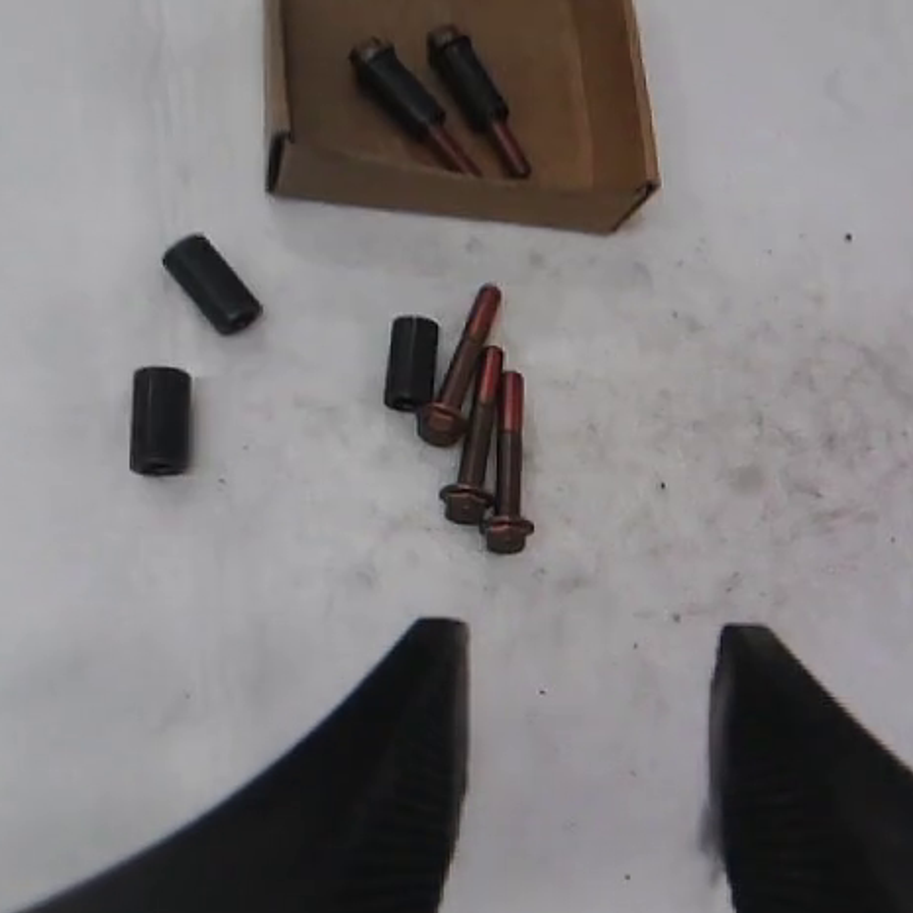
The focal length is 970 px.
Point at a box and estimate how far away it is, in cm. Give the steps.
Location: (446, 195)
Opposite edges: (266, 117), (650, 117)
Size in the image = 650 - 266 = 384 px
Physical size ≈ 15.6 cm
Depth = focal length * physical size / size in the image = 970 * 15.6 / 384 = 39.4 cm
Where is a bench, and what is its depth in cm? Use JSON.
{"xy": [896, 395], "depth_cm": 46.5}
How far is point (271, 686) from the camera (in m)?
0.315
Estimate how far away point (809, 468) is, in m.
0.430
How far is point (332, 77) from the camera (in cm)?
40.2
